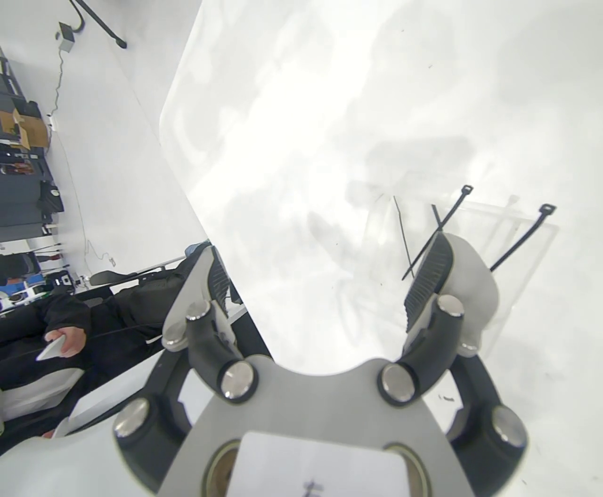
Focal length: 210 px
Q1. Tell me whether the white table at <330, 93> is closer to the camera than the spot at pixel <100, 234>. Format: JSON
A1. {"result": true}

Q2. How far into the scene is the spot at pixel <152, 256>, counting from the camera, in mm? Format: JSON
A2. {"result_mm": 2088}

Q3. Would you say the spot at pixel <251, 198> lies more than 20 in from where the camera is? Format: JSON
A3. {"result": false}

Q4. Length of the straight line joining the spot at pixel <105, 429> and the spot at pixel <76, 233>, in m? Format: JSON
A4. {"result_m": 4.552}

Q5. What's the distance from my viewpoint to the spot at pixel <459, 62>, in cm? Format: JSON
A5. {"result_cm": 13.4}

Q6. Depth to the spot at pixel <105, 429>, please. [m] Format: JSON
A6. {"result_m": 0.237}

